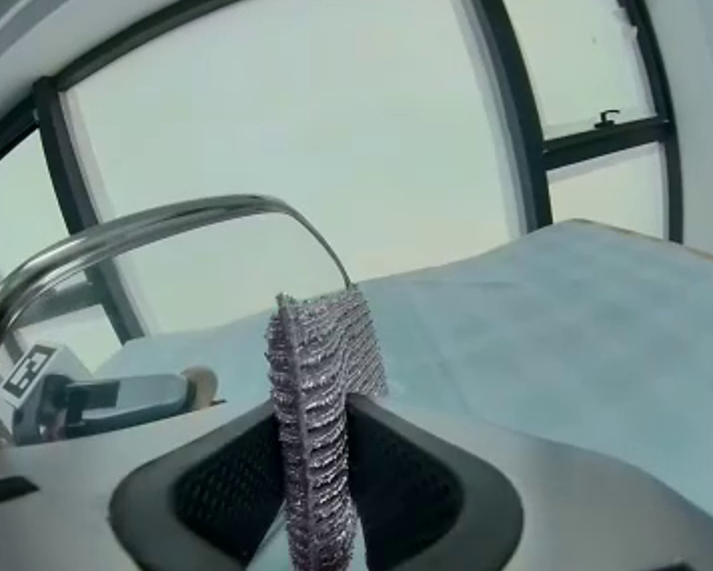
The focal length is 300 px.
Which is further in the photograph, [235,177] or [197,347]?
[235,177]

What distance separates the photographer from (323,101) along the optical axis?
0.923m

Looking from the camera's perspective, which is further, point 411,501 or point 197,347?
point 197,347

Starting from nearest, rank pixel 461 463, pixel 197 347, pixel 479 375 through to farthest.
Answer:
pixel 461 463 < pixel 479 375 < pixel 197 347

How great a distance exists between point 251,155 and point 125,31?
72.5cm

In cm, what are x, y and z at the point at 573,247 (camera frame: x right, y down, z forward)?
(49.4, -7.3, 61.6)

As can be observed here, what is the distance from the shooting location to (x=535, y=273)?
0.574m

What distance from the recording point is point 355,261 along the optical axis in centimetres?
112.5

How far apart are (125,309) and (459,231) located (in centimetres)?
140.3

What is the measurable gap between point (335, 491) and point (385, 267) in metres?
1.063

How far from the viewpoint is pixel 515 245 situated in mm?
727

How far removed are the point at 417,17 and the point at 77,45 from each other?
1.283 metres

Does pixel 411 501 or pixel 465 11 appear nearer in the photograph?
pixel 411 501

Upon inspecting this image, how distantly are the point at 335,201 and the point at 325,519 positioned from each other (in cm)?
102.7

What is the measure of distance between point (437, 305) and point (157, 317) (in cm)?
116.0

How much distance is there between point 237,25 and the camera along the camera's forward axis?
0.791 m

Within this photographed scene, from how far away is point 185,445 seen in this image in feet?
0.214

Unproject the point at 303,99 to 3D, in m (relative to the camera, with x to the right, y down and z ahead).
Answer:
(-0.174, -0.645, 0.914)

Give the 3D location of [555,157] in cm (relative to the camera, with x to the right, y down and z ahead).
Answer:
(75.3, -45.0, 97.0)

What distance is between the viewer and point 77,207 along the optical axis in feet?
2.811

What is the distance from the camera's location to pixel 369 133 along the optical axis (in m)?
0.974

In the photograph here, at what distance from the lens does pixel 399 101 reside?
0.944 metres

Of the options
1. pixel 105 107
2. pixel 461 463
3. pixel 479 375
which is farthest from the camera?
pixel 105 107
